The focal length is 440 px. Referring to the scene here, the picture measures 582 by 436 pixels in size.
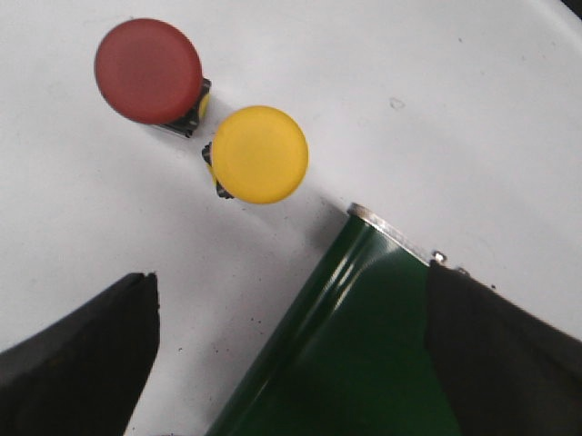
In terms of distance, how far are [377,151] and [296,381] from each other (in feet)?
0.453

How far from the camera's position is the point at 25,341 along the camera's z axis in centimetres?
7.6

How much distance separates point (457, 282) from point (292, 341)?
99 millimetres

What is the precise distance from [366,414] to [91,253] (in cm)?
15.6

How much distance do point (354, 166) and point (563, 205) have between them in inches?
5.55

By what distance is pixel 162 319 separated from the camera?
9.52 inches

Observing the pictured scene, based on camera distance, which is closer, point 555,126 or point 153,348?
point 153,348

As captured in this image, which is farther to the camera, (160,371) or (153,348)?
(160,371)

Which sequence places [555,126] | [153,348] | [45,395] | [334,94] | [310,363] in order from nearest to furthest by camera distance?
[45,395]
[153,348]
[310,363]
[334,94]
[555,126]

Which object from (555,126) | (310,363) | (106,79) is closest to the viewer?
(106,79)

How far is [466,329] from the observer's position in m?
0.098

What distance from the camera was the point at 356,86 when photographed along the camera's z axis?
10.19 inches

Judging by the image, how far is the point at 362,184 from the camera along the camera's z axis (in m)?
0.261

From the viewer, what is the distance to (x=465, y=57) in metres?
0.271

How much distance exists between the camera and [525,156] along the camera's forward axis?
0.919 feet

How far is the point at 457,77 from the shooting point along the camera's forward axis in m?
0.270

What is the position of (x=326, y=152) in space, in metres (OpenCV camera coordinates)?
(0.020, -0.026, 0.257)

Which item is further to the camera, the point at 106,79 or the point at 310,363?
the point at 310,363

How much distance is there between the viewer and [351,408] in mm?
190

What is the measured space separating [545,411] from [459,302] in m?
0.032

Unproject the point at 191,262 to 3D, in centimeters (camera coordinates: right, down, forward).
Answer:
(-5.5, 3.6, 24.4)

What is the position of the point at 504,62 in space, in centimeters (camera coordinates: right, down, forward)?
(13.0, -8.3, 27.6)

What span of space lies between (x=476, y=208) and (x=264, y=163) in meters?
0.161
